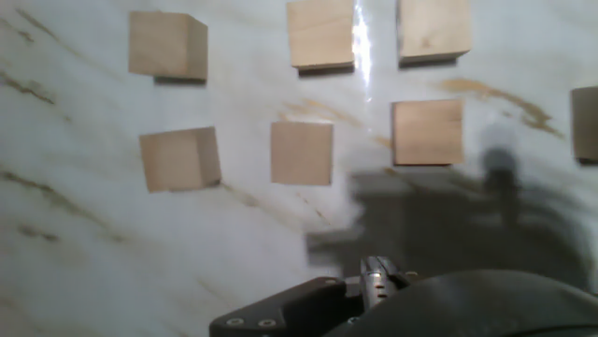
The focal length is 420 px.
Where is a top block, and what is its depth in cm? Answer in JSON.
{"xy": [320, 18], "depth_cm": 32.4}
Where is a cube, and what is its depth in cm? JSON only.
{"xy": [166, 34], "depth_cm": 33.9}
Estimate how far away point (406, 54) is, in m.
0.320
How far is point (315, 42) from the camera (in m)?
0.327
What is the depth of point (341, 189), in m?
0.388
